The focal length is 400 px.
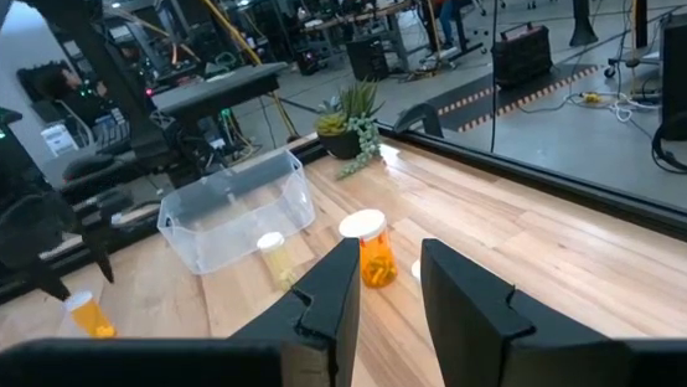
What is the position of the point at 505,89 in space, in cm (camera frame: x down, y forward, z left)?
(-91.8, 347.9, -143.5)

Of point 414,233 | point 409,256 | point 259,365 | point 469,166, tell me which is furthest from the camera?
point 469,166

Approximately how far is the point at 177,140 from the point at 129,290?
0.838 ft

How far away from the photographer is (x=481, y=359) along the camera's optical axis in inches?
2.67

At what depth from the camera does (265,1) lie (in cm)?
430.8

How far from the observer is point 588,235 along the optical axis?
1.232ft

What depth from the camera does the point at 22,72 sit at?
13.372ft

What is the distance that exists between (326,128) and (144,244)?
0.370 meters

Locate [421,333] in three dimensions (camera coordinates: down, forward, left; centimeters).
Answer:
(11.7, 33.7, -6.5)

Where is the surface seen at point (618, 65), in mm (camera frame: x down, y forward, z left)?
(-999, 3003, -2138)

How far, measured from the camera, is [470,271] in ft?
0.273

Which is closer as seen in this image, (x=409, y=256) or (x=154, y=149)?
(x=409, y=256)

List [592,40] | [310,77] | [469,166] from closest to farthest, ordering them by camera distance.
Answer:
[469,166] < [592,40] < [310,77]

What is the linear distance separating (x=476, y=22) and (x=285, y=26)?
2.414 metres

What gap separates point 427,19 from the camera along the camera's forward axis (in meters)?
4.188

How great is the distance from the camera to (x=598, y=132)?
2318mm

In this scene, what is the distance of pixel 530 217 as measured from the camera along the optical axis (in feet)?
1.398

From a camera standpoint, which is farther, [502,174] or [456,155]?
[456,155]

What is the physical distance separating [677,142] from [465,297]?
246.3cm

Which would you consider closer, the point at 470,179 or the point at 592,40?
the point at 470,179

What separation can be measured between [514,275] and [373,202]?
244 mm

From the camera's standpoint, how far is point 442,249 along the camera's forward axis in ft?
0.317

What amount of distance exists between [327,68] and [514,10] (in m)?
2.564
